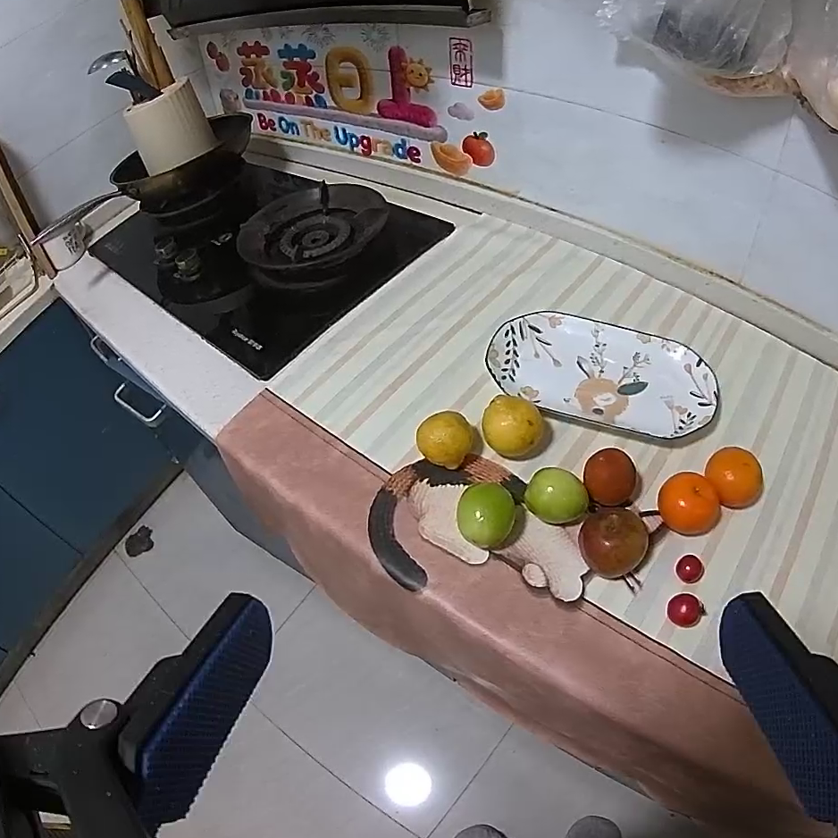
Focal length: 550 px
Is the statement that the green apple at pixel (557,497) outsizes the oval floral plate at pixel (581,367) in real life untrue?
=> Yes
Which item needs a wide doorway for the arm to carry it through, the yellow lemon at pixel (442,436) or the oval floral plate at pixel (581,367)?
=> The oval floral plate
